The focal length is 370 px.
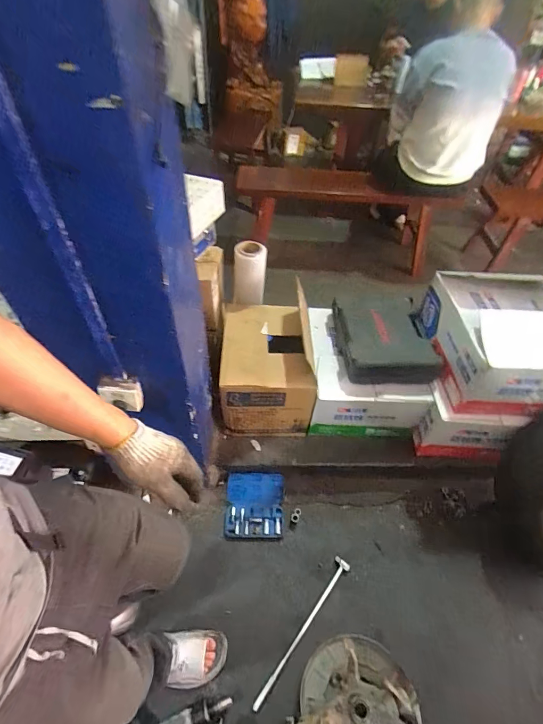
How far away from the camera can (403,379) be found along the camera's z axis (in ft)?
4.371

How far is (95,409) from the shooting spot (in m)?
0.465

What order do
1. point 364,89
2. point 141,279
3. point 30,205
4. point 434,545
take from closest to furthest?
point 30,205
point 141,279
point 434,545
point 364,89

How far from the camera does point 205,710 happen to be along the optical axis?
3.216 ft

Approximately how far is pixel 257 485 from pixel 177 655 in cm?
55.5

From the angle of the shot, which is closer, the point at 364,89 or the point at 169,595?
the point at 169,595

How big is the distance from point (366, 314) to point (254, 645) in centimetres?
121.3

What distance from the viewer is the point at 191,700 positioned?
104.0 centimetres

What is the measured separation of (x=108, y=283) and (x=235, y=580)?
1.089 metres

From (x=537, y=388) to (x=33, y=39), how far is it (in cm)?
141.3

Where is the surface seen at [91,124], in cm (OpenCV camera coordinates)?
(-24.2, -31.9, 49.6)

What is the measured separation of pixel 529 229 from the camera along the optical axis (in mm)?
2216

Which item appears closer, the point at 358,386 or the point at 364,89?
the point at 358,386

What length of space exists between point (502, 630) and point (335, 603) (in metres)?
0.615

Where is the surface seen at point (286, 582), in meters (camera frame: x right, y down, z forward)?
(0.050, 0.756, 1.268)

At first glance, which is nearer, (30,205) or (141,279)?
(30,205)

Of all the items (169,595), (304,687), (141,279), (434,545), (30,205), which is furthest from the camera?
(434,545)

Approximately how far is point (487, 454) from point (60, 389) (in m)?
1.451

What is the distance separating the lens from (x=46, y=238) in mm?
606

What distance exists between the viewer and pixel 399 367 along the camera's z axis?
1.340 metres

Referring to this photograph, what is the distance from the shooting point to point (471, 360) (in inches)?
47.61

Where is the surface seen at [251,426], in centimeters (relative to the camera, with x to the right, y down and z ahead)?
(-7.6, 23.9, 137.6)

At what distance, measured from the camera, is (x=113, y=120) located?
487 millimetres
